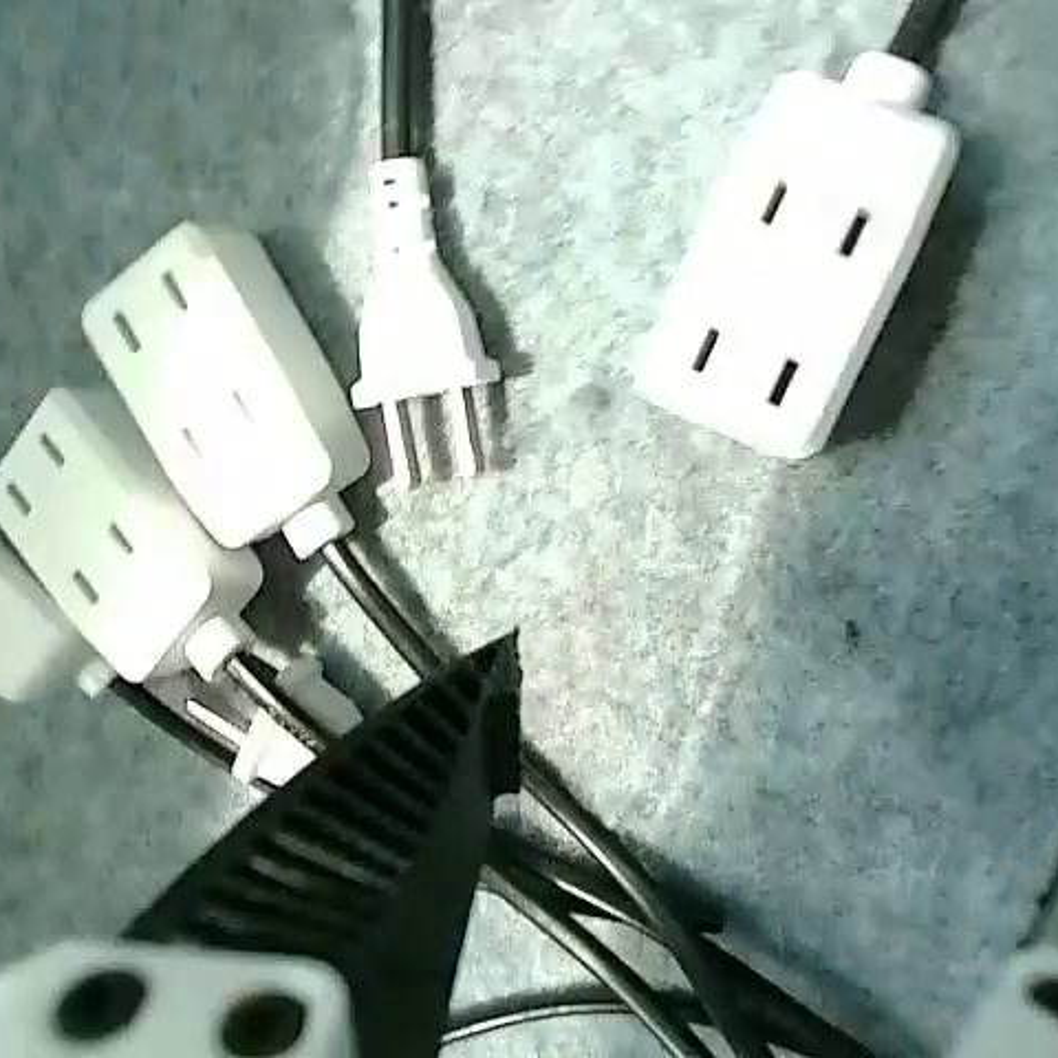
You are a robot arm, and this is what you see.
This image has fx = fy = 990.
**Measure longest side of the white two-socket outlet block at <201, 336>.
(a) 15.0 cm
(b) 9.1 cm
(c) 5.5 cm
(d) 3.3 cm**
(c)

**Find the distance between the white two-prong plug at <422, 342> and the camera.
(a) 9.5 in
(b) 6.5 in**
(b)

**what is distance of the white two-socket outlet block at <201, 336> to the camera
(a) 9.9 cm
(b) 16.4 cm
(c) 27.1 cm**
(b)

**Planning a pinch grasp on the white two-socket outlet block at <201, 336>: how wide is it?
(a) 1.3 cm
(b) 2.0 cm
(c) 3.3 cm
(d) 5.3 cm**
(c)

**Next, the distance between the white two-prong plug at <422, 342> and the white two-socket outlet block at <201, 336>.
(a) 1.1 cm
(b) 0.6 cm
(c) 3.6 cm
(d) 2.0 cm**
(c)

